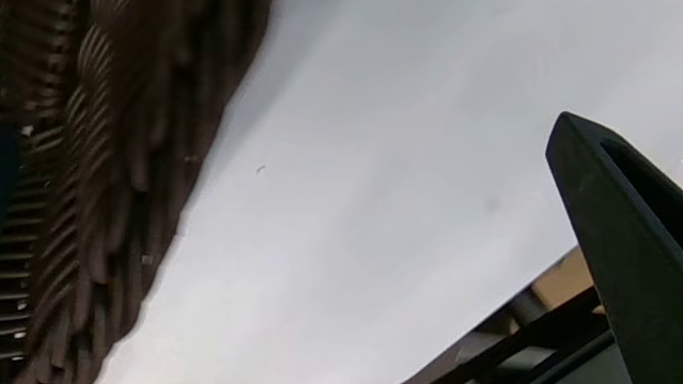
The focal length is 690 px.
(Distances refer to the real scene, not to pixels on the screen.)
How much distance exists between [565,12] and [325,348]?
18.0 centimetres

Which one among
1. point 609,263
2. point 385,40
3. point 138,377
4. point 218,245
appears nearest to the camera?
point 609,263

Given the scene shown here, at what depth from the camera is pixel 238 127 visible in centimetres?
26.9

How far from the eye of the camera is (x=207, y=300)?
31.6cm

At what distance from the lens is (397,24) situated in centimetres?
25.2

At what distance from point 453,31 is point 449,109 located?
0.101 ft

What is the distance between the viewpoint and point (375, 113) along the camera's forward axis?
10.66 inches

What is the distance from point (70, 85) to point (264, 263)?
135 mm

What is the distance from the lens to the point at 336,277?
313 millimetres

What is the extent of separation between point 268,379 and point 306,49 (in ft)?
0.566

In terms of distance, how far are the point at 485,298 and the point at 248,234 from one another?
0.108 meters

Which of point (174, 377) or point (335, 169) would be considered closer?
point (335, 169)

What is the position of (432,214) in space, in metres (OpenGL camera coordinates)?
(0.036, -0.009, -0.298)

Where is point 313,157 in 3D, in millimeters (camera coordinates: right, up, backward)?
(-12, 14, -279)

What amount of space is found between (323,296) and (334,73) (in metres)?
0.109

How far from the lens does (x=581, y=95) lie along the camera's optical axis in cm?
27.4

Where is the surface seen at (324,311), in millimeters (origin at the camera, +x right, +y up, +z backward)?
(-9, -55, -323)

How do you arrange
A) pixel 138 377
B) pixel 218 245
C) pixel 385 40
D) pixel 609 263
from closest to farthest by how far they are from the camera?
1. pixel 609 263
2. pixel 385 40
3. pixel 218 245
4. pixel 138 377

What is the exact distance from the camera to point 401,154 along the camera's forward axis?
0.925 feet

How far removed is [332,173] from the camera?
0.284 m

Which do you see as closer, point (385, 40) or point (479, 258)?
point (385, 40)

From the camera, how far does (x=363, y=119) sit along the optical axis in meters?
0.271

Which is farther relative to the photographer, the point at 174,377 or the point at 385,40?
the point at 174,377
